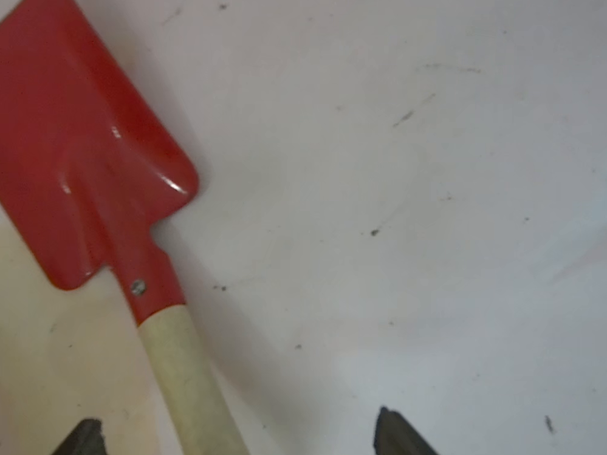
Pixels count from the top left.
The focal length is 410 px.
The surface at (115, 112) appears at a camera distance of 0.134 m.
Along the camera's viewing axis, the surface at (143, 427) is 0.146 m out.
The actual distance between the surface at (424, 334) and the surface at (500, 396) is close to 0.028 m.
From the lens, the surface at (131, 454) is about 0.146 m away.
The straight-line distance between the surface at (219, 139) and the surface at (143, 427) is 0.103 m.
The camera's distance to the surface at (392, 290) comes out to 0.144 m.
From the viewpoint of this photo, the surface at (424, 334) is 0.144 m away.
